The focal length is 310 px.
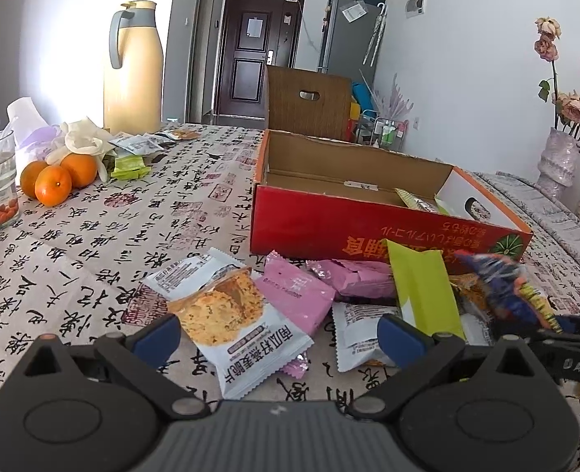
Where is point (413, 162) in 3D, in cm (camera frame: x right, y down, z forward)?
(20.4, -12.0, 47.1)

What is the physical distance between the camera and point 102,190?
1.176 feet

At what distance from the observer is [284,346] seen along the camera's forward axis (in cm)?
17.5

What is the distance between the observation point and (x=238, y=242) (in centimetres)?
30.4

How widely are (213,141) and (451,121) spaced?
1456 millimetres

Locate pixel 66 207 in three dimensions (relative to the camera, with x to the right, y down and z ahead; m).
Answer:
(-0.275, -0.036, 0.308)

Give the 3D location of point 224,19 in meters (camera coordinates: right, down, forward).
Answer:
(-0.964, -3.304, 3.786)

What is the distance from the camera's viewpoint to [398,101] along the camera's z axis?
7.302 ft

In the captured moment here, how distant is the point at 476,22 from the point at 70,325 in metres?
1.922

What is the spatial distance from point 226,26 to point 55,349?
5.056m

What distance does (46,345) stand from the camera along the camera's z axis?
0.068 metres

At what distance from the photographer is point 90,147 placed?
34.5cm

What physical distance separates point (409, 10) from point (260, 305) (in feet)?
8.924

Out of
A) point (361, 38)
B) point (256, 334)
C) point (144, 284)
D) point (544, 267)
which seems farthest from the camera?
point (361, 38)

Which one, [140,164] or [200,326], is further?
[140,164]

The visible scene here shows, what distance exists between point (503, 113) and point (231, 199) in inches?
51.68

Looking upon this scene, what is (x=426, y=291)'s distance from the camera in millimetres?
191

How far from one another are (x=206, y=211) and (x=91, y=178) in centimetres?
18.2

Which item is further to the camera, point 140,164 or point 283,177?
point 283,177

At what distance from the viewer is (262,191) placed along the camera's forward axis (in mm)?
254

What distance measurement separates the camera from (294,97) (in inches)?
46.87

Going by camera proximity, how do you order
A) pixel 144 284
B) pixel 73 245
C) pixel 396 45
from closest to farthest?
pixel 144 284 < pixel 73 245 < pixel 396 45
